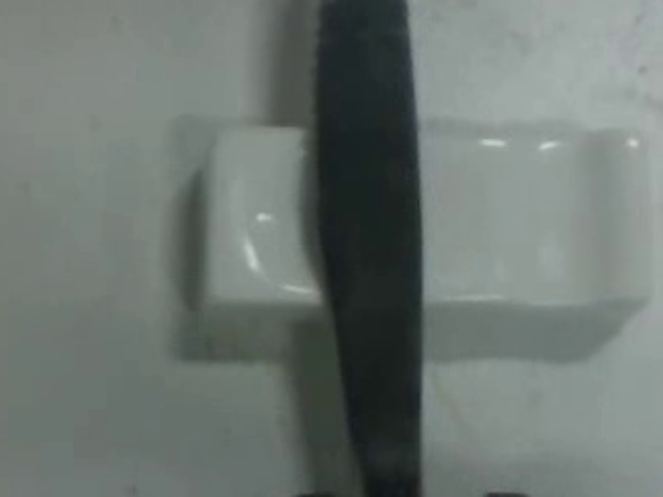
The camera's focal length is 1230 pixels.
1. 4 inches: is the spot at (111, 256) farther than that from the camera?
yes
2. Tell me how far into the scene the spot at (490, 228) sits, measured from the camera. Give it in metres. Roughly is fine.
around 0.20 metres
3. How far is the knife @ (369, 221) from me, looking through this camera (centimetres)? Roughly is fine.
around 20 centimetres
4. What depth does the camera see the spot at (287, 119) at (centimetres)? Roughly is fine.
around 23 centimetres
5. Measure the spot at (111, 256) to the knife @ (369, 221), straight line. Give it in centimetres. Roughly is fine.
around 5 centimetres
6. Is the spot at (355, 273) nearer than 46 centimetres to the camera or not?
yes
